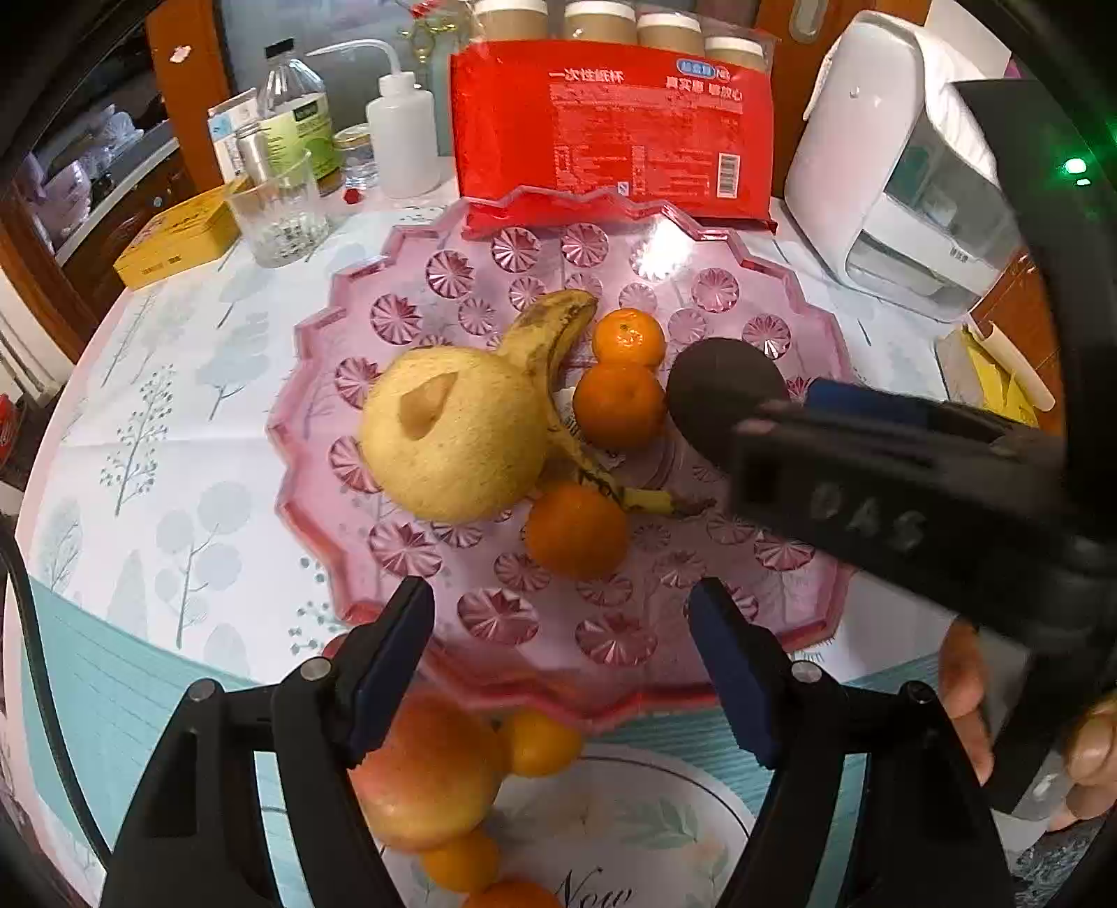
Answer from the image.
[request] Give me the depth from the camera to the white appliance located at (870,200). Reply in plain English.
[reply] From the viewpoint of this photo, the white appliance located at (870,200) is 8.9 in away.
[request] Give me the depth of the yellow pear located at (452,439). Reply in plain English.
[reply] From the viewpoint of this photo, the yellow pear located at (452,439) is 5.2 in away.
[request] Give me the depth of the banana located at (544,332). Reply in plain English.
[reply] From the viewpoint of this photo, the banana located at (544,332) is 8.4 in away.
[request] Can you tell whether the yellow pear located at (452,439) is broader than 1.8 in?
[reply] yes
